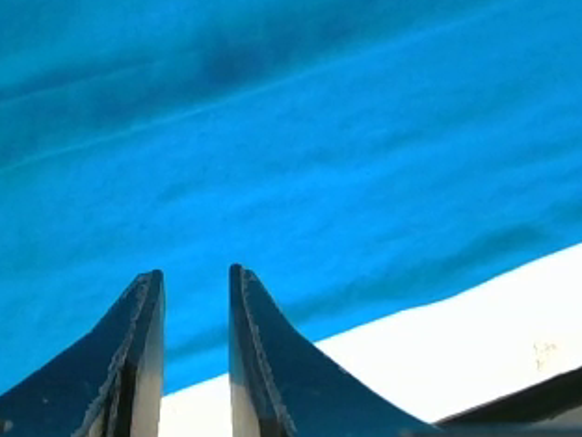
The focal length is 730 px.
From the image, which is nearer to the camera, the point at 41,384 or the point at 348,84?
the point at 41,384

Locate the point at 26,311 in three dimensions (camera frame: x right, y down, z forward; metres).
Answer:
(-0.078, 0.028, 0.209)

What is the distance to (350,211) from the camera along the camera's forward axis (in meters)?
0.233

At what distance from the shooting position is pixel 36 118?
17.0cm

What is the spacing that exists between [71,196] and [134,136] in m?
0.024

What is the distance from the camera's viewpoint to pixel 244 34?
17.8 centimetres

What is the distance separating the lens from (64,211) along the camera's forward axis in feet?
0.627

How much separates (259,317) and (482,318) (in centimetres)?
21.2

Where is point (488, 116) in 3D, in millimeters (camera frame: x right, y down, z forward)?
(59, -31, 230)

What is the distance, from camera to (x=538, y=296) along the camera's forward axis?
31.5 cm

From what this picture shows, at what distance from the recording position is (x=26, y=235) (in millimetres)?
191

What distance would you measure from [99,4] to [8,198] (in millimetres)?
57

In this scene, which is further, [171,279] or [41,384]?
[171,279]

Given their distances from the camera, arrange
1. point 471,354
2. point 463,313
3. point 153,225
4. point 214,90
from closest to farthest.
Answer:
point 214,90 → point 153,225 → point 463,313 → point 471,354

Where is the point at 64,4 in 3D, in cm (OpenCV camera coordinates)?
(-5.0, -4.7, 15.5)

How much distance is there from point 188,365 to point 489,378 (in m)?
0.157

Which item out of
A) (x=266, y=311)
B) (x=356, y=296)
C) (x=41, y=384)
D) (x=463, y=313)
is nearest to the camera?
(x=41, y=384)

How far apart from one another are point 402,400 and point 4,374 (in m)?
0.177

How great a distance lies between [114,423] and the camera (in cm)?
7.7

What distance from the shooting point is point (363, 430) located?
2.97 inches

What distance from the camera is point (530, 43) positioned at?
21.7cm

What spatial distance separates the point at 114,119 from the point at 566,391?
0.299 meters

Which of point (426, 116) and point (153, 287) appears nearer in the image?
point (153, 287)
